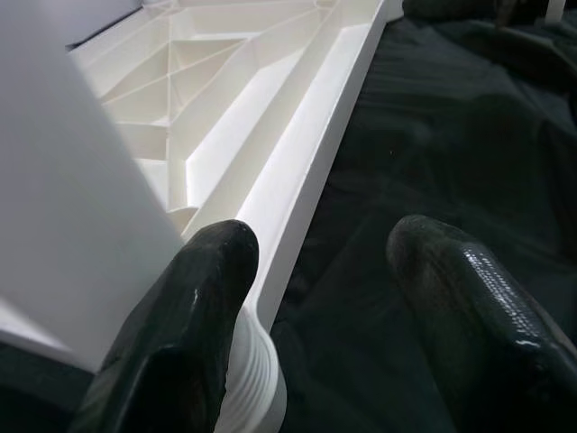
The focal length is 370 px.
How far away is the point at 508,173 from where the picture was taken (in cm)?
21.3

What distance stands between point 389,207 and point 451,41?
0.776 ft

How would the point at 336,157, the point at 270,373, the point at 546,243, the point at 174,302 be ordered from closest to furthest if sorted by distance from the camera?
the point at 174,302 < the point at 270,373 < the point at 546,243 < the point at 336,157

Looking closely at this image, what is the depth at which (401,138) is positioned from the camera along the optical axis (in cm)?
25.0

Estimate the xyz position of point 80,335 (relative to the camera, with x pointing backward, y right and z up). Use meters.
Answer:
(-0.069, -0.041, -0.024)

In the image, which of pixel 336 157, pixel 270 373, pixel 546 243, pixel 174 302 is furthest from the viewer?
pixel 336 157

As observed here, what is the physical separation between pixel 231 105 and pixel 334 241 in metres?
0.146

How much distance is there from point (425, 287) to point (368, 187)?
147mm

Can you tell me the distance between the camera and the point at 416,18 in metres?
0.395

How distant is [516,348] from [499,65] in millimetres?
318

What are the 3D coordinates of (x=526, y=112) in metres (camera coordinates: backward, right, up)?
(-0.253, 0.163, 0.069)

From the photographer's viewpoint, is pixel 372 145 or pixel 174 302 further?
pixel 372 145

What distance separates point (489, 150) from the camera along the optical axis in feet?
0.751

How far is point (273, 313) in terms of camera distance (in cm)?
16.5

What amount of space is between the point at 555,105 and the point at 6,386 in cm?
35.8

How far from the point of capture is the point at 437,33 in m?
0.365

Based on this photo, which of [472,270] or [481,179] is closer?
[472,270]

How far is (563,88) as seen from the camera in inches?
10.60

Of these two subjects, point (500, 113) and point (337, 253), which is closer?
point (337, 253)

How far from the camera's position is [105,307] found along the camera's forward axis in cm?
7.1

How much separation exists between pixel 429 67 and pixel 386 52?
49mm

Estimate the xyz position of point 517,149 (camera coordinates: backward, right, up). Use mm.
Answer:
(-227, 141, 39)

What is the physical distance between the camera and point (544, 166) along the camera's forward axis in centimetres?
21.6
